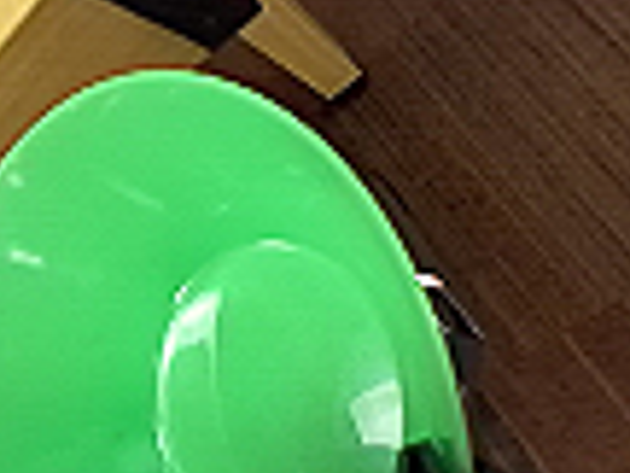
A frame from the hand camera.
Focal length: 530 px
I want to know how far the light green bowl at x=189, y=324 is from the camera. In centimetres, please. 20.7cm
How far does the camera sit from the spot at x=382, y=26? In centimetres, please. 100.0cm
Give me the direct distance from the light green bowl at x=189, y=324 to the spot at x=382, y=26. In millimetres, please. 923mm
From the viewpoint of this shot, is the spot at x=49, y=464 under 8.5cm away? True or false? false
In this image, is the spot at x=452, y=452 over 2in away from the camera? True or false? true
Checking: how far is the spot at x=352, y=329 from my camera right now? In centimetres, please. 17.4cm
